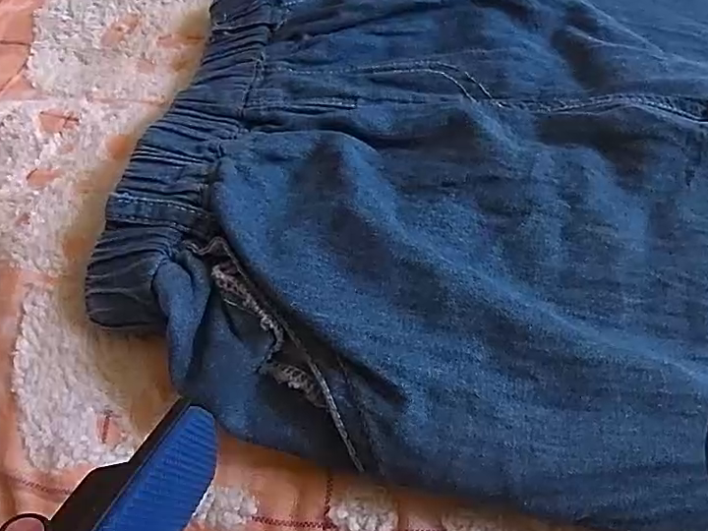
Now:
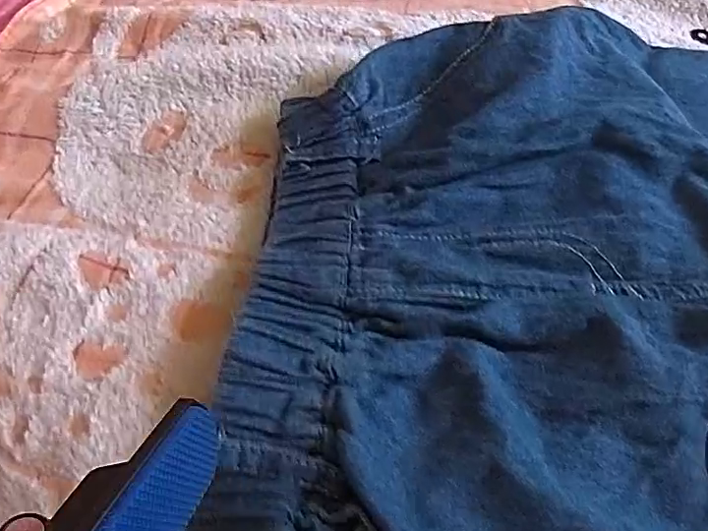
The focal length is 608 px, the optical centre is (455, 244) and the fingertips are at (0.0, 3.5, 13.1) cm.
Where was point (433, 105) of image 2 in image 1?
out of view
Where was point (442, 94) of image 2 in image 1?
out of view
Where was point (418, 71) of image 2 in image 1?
out of view
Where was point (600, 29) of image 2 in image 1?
out of view
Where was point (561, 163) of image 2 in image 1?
[444, 16]
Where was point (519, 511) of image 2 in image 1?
[363, 246]
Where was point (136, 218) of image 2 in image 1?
[90, 87]
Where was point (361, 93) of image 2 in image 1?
out of view
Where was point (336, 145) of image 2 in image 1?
[254, 16]
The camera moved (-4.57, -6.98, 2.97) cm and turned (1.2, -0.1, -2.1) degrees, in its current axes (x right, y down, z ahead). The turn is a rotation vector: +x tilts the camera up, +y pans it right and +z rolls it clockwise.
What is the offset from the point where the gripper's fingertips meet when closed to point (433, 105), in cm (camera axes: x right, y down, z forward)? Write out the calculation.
Same point in image 1: out of view, so can't triangulate
Estimated depth ~ 25.7 cm
Right of the camera = (x - centre x) * depth / focal length = (433 - 455) * 25.7 / 608 = -0.9 cm
Down from the camera = (y - centre y) * depth / focal length = (105 - 244) * 25.7 / 608 = -5.9 cm
From the fingertips = (right, down, depth) - fingertips = (-0.9, -5.9, 25.7) - (0.0, 3.5, 13.1) = (-0.9, -9.4, 12.6) cm
Is that point where the fingertips would close? no
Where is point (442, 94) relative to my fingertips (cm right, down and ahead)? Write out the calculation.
Same point in image 1: out of view, so can't triangulate
Estimated depth ~ 26.1 cm
Right of the camera ~ -0.6 cm
Down from the camera ~ -6.6 cm
From the fingertips = (right, down, depth) - fingertips = (-0.6, -6.6, 26.1) - (0.0, 3.5, 13.1) = (-0.6, -10.1, 13.0) cm
Is that point where the fingertips would close? no
